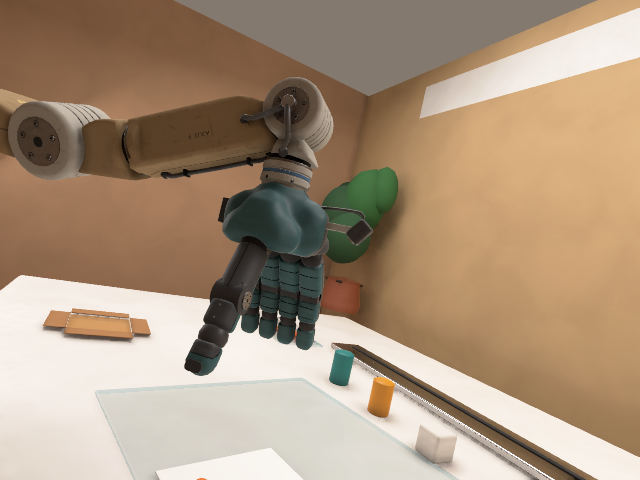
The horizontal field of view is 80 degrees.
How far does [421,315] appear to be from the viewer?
2.193 meters

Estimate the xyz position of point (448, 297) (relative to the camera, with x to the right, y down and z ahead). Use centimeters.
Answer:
(69.0, 30.9, 205.5)

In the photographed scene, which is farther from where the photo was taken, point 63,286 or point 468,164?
point 468,164

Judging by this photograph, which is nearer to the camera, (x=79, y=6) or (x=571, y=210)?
(x=571, y=210)

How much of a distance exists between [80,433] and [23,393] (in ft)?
0.547

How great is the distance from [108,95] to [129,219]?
749 millimetres

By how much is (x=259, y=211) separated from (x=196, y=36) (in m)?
2.584

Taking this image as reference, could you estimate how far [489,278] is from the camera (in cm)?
186.7

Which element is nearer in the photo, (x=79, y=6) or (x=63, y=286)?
(x=63, y=286)

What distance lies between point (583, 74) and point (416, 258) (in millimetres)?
1200

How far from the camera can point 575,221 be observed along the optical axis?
158.0 cm

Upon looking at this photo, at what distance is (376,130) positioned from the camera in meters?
2.981

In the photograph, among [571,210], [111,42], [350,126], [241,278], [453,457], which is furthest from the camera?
[350,126]

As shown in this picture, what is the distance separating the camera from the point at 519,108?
1920 millimetres

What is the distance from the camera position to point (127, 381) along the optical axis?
78.9cm

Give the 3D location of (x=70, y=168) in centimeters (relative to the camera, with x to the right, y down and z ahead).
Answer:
(-31.8, -9.1, 48.9)

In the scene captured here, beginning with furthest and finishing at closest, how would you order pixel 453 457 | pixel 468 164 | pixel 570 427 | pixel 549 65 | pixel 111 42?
pixel 111 42
pixel 468 164
pixel 549 65
pixel 570 427
pixel 453 457

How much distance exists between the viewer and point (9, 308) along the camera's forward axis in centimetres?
108.3

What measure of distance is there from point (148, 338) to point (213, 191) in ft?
5.517

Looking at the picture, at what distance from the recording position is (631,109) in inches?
58.60

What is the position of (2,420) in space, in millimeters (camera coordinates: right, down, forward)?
(-472, 268, 569)

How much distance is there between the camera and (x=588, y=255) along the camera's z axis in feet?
4.961

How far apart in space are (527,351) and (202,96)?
2384 mm
